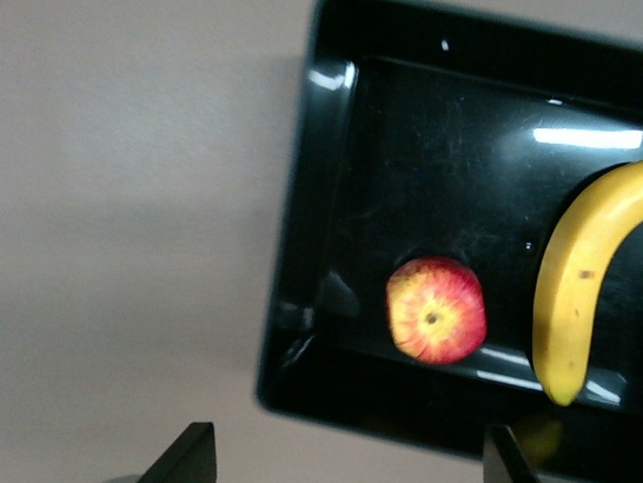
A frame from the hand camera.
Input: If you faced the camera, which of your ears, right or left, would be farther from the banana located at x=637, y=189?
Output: Right.
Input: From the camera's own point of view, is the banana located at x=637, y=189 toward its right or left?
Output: Right.
